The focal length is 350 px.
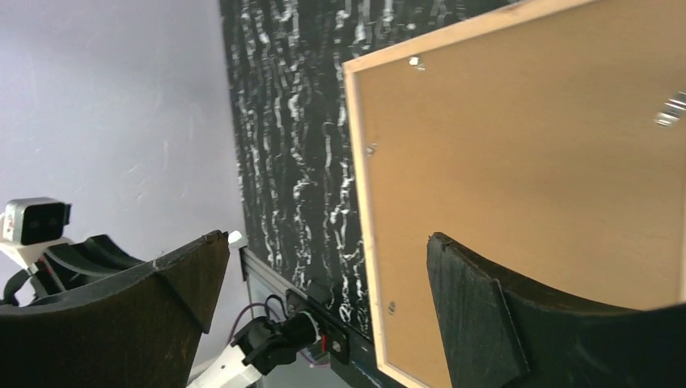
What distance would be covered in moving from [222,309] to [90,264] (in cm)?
60.9

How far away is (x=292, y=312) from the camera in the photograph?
735mm

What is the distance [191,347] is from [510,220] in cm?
29.5

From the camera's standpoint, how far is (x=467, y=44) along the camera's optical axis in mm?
319

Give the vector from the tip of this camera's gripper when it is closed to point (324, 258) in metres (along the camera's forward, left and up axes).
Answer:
(0.457, 0.025, -0.087)

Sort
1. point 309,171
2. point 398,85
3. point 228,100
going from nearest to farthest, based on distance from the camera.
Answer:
1. point 398,85
2. point 309,171
3. point 228,100

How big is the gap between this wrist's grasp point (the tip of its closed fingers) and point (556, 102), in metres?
0.23

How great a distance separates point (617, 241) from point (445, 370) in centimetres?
25.7

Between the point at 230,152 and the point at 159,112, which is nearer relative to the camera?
the point at 159,112

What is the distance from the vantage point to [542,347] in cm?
6.4

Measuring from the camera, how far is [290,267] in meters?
0.72

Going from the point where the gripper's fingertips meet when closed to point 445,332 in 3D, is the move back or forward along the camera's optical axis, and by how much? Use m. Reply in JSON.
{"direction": "back", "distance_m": 0.027}

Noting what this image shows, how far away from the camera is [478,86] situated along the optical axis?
319 mm

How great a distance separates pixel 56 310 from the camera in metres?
0.07

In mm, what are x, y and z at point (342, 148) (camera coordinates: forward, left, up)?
(504, 1, 71)

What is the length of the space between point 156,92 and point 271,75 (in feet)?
0.84

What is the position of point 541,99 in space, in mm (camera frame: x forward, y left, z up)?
(281, -160, 79)

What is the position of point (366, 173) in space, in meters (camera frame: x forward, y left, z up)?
(0.457, -0.029, 0.032)

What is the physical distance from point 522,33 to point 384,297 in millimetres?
351

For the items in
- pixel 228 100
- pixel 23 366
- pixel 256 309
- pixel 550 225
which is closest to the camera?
pixel 23 366

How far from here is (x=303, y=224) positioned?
637 mm

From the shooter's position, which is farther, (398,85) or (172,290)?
(398,85)

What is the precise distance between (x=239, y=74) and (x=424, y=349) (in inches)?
23.65

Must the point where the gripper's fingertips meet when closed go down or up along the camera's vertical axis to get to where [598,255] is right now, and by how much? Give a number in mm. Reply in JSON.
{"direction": "down", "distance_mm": 28}

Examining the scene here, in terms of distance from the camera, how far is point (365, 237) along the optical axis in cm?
47.8

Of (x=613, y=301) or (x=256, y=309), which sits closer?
(x=613, y=301)

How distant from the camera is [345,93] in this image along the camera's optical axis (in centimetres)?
47.5
